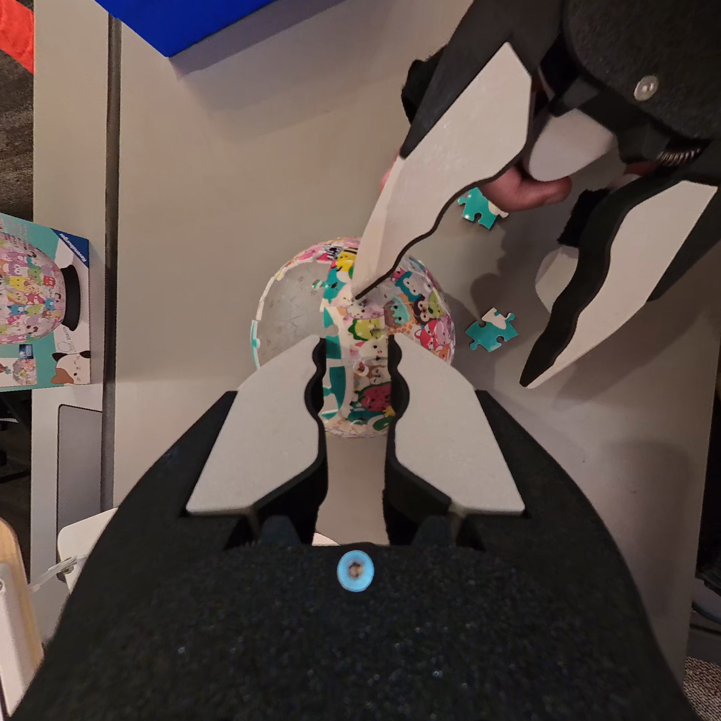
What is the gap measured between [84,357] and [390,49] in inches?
19.17

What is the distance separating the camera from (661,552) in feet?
0.685

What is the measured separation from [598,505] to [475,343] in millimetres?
146

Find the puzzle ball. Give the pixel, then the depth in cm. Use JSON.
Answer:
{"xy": [406, 312], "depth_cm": 15.0}

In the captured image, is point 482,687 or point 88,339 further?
point 88,339

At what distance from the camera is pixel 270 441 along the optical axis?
0.077m

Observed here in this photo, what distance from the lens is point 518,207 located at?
146mm

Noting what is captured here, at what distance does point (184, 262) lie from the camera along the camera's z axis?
0.345 metres

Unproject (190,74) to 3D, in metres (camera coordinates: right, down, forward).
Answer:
(-0.188, -0.316, 0.335)

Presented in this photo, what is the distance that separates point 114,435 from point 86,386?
8.0 cm

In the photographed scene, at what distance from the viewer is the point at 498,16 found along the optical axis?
87mm

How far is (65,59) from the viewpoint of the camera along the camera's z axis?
0.402m

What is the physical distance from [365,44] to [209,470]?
367mm

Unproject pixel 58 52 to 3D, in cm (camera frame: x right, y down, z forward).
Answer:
(-40.6, -41.4, 40.7)

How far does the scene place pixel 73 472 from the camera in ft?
1.381

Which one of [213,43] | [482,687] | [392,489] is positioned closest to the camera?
[482,687]

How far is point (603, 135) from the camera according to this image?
112 millimetres

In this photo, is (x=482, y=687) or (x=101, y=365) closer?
(x=482, y=687)
